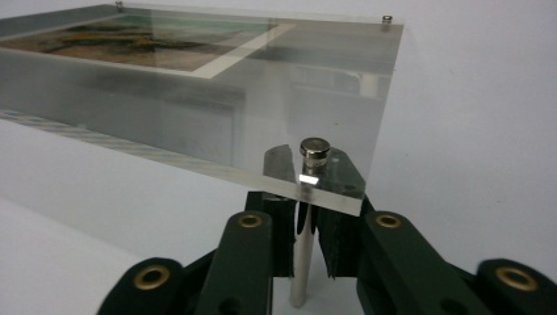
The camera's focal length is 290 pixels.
Query: I'm wondering how far the spot at pixel 342,180 is from the spot at pixel 473,37. (in centimeters) Spell it out.
Result: twenty-three centimetres
Query: Which one is closer up, the spot at pixel 342,180 or the spot at pixel 153,251?
Result: the spot at pixel 342,180
Query: How far off is the spot at pixel 493,179 from whoever took this picture, in centimeters? Spell it out.
Result: fourteen centimetres
Query: Calculate the distance from the spot at pixel 442,130 to the spot at pixel 254,248. (in centimeters) Spell it out.
Result: fifteen centimetres
Query: How far away from the viewer does the spot at pixel 473,37 sit, in centimeters? Spell it out.
Result: twenty-three centimetres
Query: Please verify whether the lens is less than 9 centimetres from the spot at pixel 442,130. Write 1 for yes and 0 for no.
Result: 0
Query: Of the spot at pixel 443,135 and the spot at pixel 254,248, which one is farther from the camera?
Result: the spot at pixel 443,135
